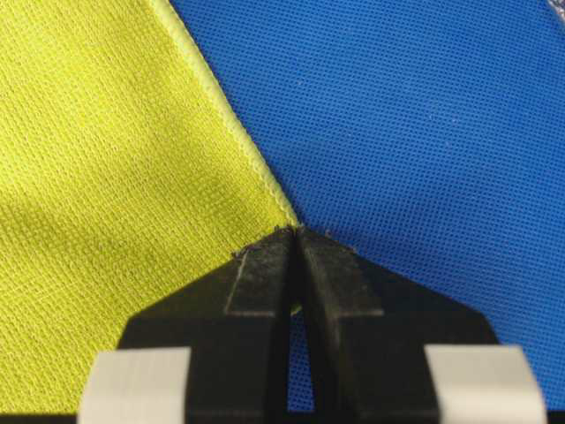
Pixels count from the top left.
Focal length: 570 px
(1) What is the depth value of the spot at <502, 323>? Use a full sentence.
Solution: Judging by eye, the spot at <502, 323> is 17.1 cm from the camera.
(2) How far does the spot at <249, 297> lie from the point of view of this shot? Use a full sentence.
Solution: Along the camera's viewing axis, the spot at <249, 297> is 9.7 cm out.
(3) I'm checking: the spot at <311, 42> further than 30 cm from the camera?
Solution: No
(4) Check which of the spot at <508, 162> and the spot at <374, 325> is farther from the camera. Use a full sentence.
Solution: When the spot at <508, 162> and the spot at <374, 325> are compared by camera distance, the farther is the spot at <508, 162>.
